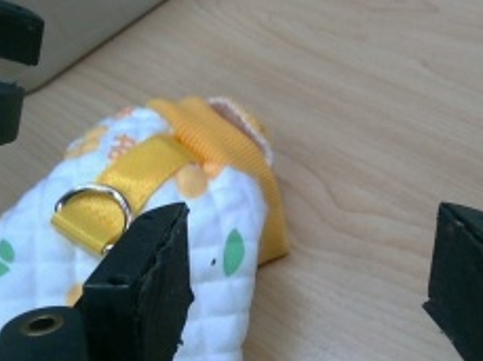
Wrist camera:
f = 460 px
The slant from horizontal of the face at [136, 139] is 15 deg.
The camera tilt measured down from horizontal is 48 deg.
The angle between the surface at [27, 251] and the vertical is 67 deg.
